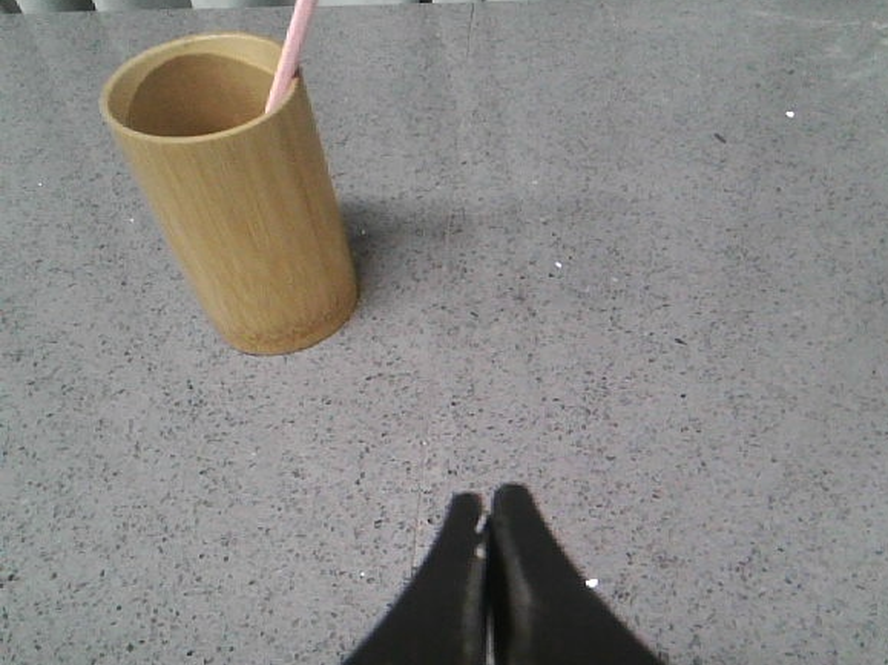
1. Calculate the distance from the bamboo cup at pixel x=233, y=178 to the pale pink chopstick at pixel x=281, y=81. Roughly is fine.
43 mm.
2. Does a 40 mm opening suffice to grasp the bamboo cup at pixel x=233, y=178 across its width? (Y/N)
N.
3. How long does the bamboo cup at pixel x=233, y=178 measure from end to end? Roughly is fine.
147 mm.
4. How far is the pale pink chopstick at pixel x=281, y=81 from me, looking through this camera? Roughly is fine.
300 mm.
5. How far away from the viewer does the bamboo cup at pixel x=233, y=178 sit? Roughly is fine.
294 mm.
